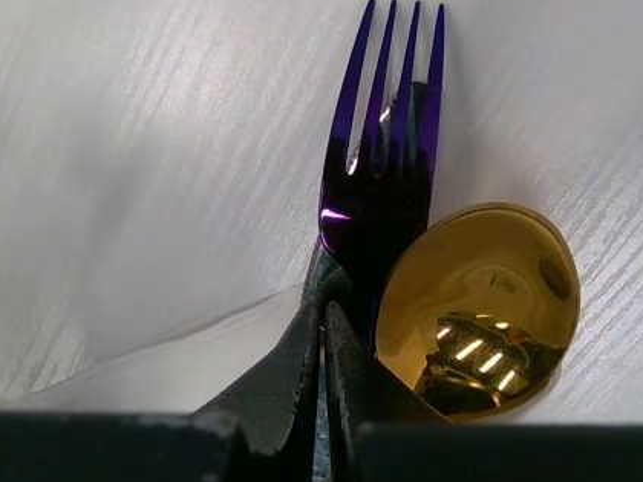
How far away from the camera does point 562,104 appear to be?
125 millimetres

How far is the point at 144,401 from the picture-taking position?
176 mm

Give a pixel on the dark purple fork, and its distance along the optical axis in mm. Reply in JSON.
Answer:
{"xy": [385, 159], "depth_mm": 132}

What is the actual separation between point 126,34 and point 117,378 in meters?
0.096

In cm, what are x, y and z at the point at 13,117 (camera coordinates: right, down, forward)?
(-8.1, -3.3, 15.9)

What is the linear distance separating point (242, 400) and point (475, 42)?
0.287 ft

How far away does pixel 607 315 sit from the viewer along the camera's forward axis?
13.6 centimetres

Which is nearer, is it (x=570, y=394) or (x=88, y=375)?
(x=570, y=394)

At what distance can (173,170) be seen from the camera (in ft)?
0.497

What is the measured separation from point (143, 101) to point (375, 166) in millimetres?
61

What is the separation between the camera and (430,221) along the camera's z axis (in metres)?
0.138

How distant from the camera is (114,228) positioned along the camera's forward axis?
16.1 centimetres

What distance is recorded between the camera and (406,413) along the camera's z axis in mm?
82

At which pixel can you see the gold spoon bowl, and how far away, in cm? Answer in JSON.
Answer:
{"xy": [478, 308], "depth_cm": 12.9}

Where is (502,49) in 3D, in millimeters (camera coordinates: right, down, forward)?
(38, -40, 125)

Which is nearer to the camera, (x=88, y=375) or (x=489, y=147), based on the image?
(x=489, y=147)

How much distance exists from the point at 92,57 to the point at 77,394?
0.325ft

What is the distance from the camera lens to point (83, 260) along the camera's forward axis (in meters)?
0.167

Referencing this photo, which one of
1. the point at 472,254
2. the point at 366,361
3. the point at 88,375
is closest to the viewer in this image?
the point at 366,361
